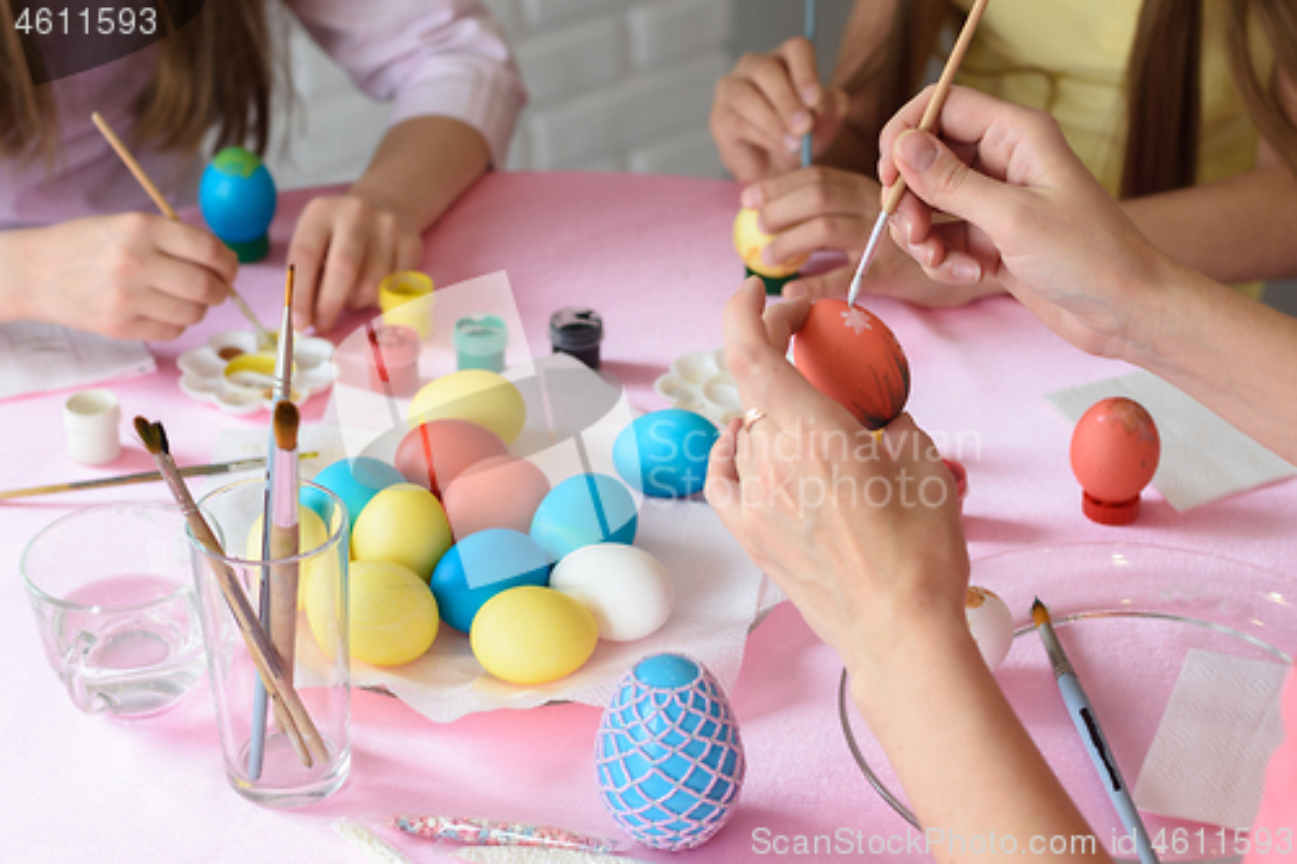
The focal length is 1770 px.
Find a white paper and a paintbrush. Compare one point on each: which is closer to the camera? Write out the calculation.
White paper: pixel (1215, 740), depth ~ 62.3 cm
Paintbrush: pixel (271, 504), depth ~ 55.6 cm
Compare the depths: 55.6 < 62.3
Closer: paintbrush
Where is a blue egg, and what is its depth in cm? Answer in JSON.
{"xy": [670, 753], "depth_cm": 56.8}
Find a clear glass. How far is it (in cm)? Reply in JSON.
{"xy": [307, 647], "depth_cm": 59.1}
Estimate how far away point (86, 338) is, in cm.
89.8
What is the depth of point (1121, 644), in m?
0.675
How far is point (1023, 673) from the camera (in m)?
0.658
